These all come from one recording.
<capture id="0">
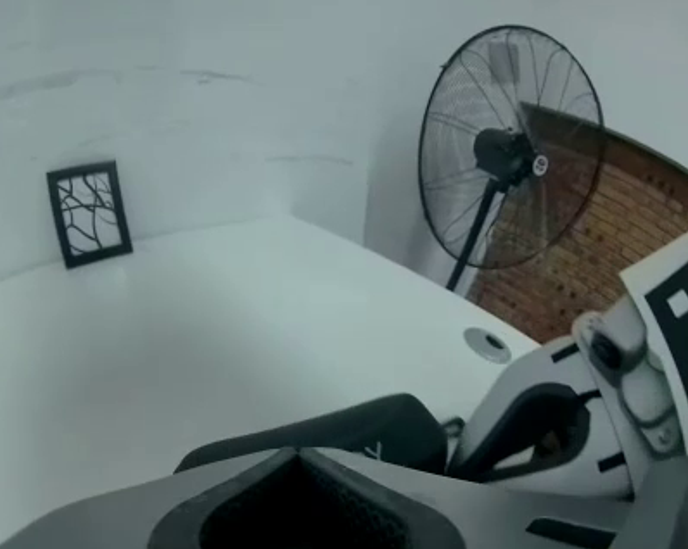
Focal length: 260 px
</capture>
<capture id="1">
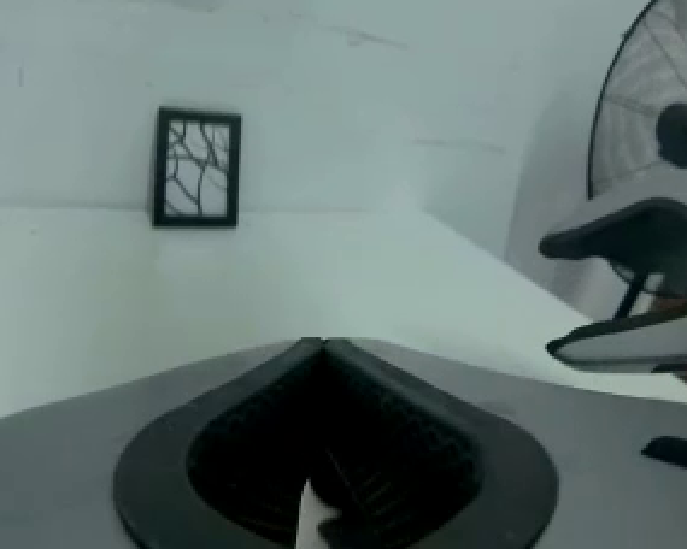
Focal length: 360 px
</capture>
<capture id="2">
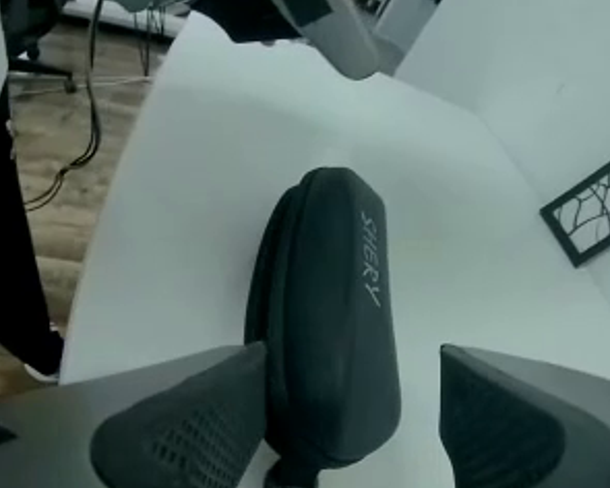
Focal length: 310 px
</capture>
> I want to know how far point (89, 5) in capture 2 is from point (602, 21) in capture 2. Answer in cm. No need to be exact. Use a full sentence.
In the real scene, point (89, 5) in capture 2 and point (602, 21) in capture 2 are separated by 233 cm, point to point.
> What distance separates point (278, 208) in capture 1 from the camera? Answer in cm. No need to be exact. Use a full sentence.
Relative to the camera, point (278, 208) in capture 1 sits at a depth of 55 cm.
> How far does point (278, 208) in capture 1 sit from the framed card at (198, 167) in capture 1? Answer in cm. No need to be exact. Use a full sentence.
Taking depth into account, the framed card at (198, 167) in capture 1 and point (278, 208) in capture 1 are 15 cm apart.
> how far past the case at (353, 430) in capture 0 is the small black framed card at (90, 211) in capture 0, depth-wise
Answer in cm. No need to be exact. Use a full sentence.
The camera's distance to the small black framed card at (90, 211) in capture 0 is greater than its distance to the case at (353, 430) in capture 0 by 17 cm.
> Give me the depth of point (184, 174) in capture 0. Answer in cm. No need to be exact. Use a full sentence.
From the lens, point (184, 174) in capture 0 is about 41 cm away.
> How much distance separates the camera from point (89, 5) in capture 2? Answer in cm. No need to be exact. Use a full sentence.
In camera coordinates, point (89, 5) in capture 2 has a depth of 137 cm.
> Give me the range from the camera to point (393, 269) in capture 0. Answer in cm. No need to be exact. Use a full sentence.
Point (393, 269) in capture 0 has a depth from the camera of 46 cm.
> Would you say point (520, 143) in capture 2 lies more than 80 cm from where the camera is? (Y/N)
N
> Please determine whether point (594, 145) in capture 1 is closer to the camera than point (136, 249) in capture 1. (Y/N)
N
